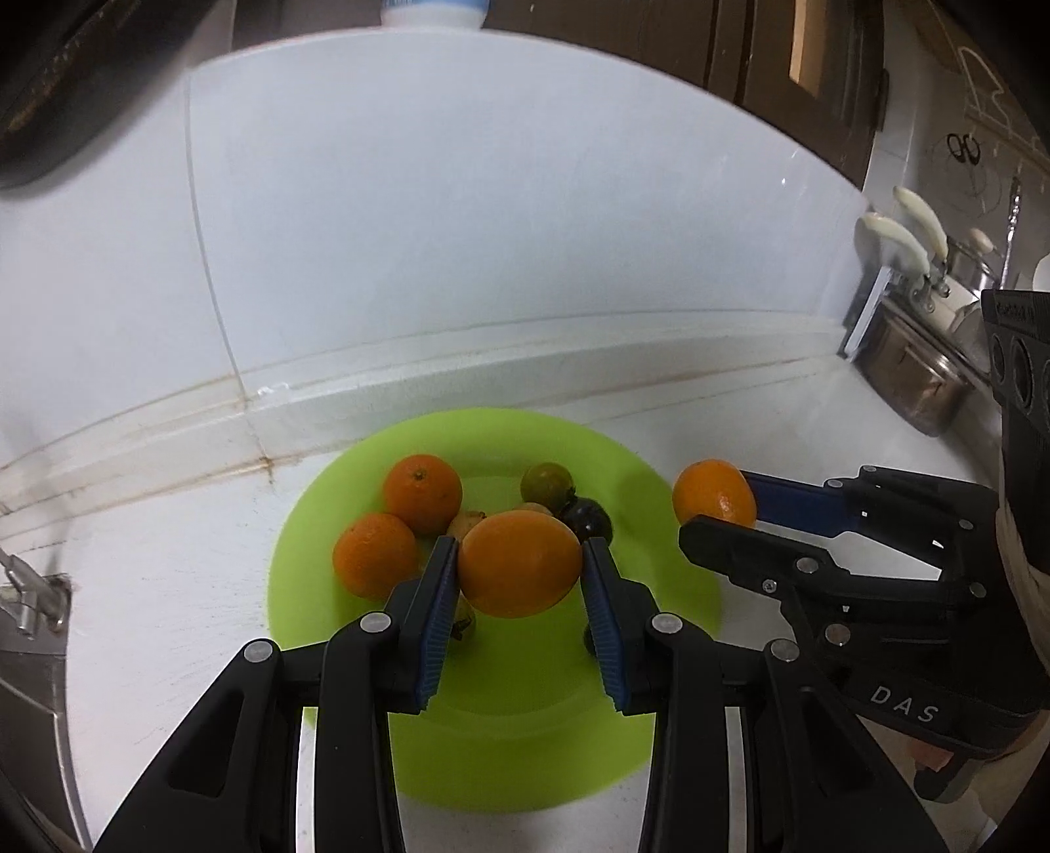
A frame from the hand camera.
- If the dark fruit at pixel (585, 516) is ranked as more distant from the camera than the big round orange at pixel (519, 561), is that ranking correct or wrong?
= correct
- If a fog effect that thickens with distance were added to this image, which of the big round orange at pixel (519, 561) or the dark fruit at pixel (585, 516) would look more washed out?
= the dark fruit
